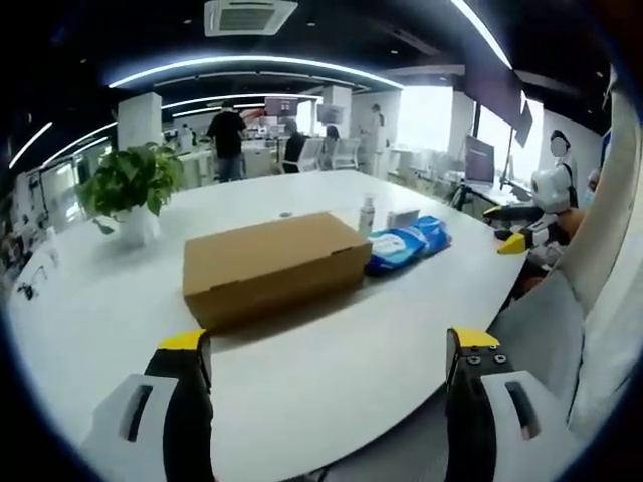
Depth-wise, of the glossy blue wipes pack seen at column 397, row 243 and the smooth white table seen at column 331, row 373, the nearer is the smooth white table.
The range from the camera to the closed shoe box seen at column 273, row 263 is 28.2 centimeters.
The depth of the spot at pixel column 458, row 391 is 5.8 centimeters.
